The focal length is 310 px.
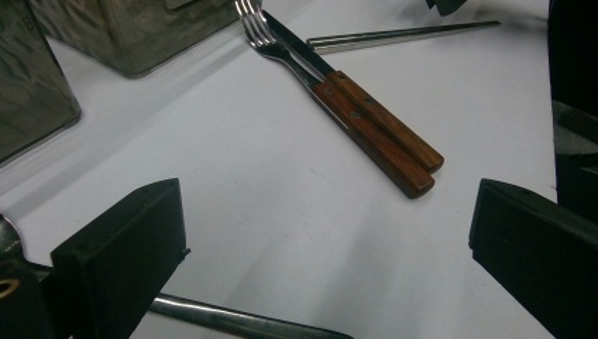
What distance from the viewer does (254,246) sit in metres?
0.139

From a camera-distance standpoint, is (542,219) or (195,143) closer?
(542,219)

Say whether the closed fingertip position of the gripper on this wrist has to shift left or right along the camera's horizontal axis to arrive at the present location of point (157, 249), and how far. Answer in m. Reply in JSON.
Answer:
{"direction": "left", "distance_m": 0.044}

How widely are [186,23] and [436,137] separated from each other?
187 mm

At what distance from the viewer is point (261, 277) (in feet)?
0.429

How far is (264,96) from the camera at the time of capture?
205mm

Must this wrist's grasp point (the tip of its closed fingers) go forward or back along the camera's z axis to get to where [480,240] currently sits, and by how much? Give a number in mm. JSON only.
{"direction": "back", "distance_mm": 30}

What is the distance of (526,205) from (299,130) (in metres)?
0.134

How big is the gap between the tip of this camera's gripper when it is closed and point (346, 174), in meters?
0.062

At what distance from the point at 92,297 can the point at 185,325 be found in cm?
7.1

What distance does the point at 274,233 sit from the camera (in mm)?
144

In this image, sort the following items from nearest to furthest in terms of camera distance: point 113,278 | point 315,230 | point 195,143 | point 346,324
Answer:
1. point 113,278
2. point 346,324
3. point 315,230
4. point 195,143

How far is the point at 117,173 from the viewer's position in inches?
6.01

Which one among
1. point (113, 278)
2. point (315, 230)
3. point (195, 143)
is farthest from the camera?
point (195, 143)

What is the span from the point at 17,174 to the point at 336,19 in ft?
0.890

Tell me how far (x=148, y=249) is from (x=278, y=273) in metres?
0.072

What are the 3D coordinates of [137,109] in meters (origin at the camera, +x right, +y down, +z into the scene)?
(-0.097, -0.036, 0.182)

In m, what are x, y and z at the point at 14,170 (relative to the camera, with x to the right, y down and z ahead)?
(-0.136, 0.000, 0.146)

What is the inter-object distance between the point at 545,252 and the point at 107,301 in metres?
0.091

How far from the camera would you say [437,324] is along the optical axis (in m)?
0.129

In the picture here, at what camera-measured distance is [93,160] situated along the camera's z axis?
15.6cm

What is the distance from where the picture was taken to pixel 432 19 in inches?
12.78

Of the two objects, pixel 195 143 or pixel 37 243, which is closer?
pixel 37 243

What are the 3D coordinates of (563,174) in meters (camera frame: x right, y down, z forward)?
(0.192, 0.003, 0.220)

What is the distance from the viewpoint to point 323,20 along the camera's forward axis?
11.42 inches

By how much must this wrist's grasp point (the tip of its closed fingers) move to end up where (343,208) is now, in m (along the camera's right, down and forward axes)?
(0.013, 0.013, 0.045)

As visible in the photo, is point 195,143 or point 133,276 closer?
point 133,276
